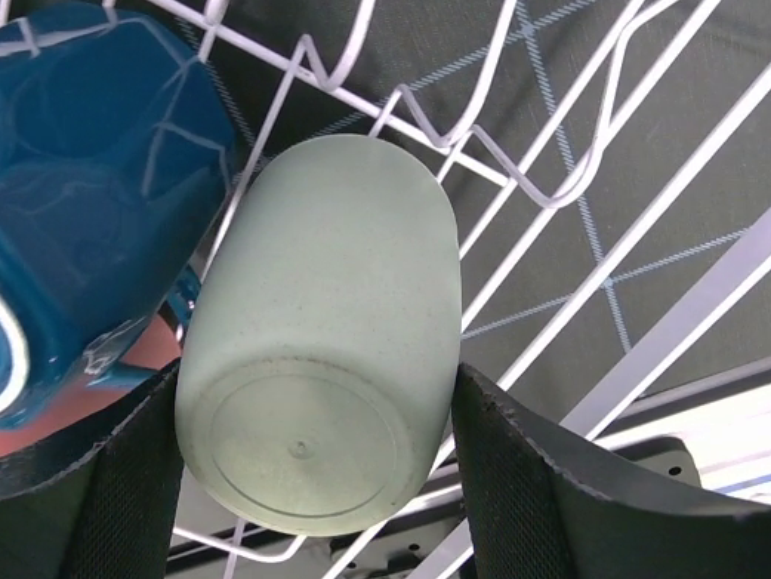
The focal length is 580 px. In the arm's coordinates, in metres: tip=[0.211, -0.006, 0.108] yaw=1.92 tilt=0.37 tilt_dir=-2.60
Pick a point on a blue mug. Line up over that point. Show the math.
Blue mug: at (46, 166)
Spot straight below the gripper: (322, 377)
Gap right in the image ≈ -0.047 m
Gap up in the image ≈ 0.060 m
Image right, in the arm's axes = (cos(yaw), sin(yaw)) = (cos(1.92), sin(1.92)) = (-0.342, 0.940)
Image up, in the arm's axes = (-sin(yaw), cos(yaw)) = (-0.940, -0.342)
Move = gap right * image right + gap up * image up = -0.047 * (-0.342, 0.940) + 0.060 * (-0.940, -0.342) = (-0.040, -0.065) m
New position = tip + move = (0.211, -0.006) + (-0.040, -0.065) = (0.171, -0.071) m
Distance to move = sqrt((-0.040)^2 + (-0.065)^2) = 0.076 m
Lined up before the move (within 0.02 m)? 0.076 >= 0.02, so no
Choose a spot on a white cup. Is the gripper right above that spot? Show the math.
White cup: at (323, 345)
Spot straight below the gripper: (322, 377)
Gap right in the image ≈ 0.004 m
Gap up in the image ≈ 0.032 m
Image right, in the arm's axes = (cos(yaw), sin(yaw)) = (cos(1.92), sin(1.92)) = (-0.342, 0.940)
Image up, in the arm's axes = (-sin(yaw), cos(yaw)) = (-0.940, -0.342)
Move = gap right * image right + gap up * image up = 0.004 * (-0.342, 0.940) + 0.032 * (-0.940, -0.342) = (-0.031, -0.007) m
New position = tip + move = (0.211, -0.006) + (-0.031, -0.007) = (0.180, -0.013) m
Distance to move = sqrt((-0.031)^2 + (-0.007)^2) = 0.032 m
Lined up (within 0.02 m)? 0.032 >= 0.02, so no
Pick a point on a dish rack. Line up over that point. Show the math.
Dish rack: at (751, 256)
Spot straight below the gripper: (322, 377)
Gap right in the image ≈ 0.085 m
Gap up in the image ≈ 0.044 m
Image right, in the arm's axes = (cos(yaw), sin(yaw)) = (cos(1.92), sin(1.92)) = (-0.342, 0.940)
Image up, in the arm's axes = (-sin(yaw), cos(yaw)) = (-0.940, -0.342)
Move = gap right * image right + gap up * image up = 0.085 * (-0.342, 0.940) + 0.044 * (-0.940, -0.342) = (-0.070, 0.065) m
New position = tip + move = (0.211, -0.006) + (-0.070, 0.065) = (0.141, 0.059) m
Distance to move = sqrt((-0.070)^2 + 0.065^2) = 0.096 m
Lined up before the move (within 0.02 m)? 0.096 >= 0.02, so no
